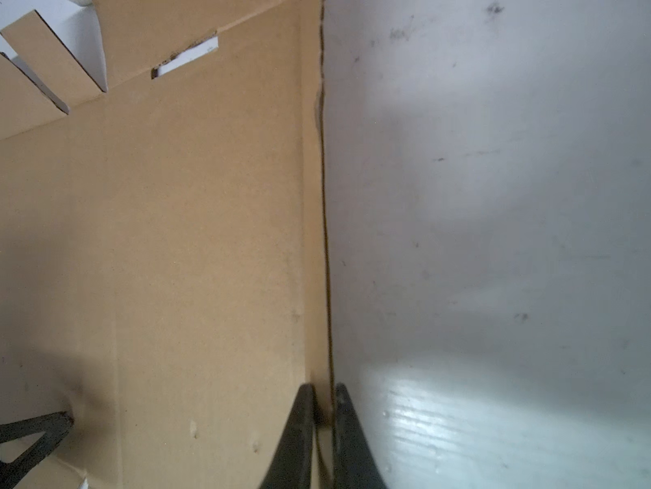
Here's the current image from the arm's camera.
The range from the camera to the spot at (x=258, y=99) is 13 cm.
Between the spot at (x=20, y=257) and the spot at (x=480, y=268), the one closer to the camera is the spot at (x=480, y=268).
The spot at (x=249, y=418) appears at a camera distance of 14 cm.
From where the picture was taken, the spot at (x=35, y=193) is about 21 cm away.
The camera is separated from the spot at (x=226, y=80) by 13 cm.
